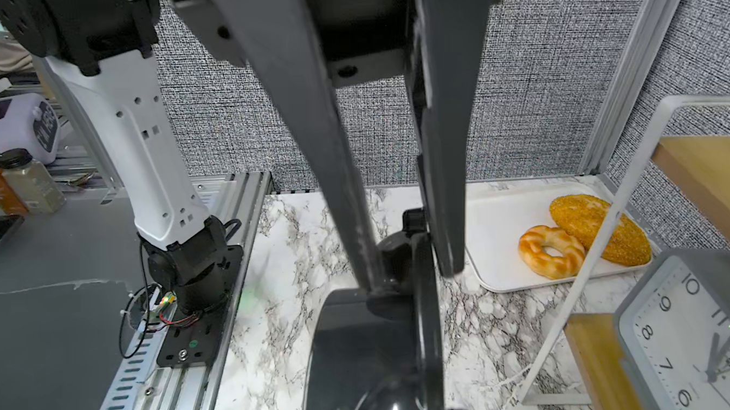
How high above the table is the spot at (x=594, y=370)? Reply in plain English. It's 0.162 m up.
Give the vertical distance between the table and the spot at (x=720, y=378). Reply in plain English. Its height is 0.230 m.
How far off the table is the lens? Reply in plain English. It's 0.446 m up.
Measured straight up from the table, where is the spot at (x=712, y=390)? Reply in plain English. It's 0.220 m up.
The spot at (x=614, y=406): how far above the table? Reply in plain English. It's 0.162 m up.
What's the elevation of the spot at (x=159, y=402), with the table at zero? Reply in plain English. It's 0.000 m up.
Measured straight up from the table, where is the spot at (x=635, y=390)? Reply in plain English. Its height is 0.165 m.
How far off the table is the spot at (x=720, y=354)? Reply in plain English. It's 0.240 m up.
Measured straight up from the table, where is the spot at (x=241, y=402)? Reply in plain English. It's 0.000 m up.
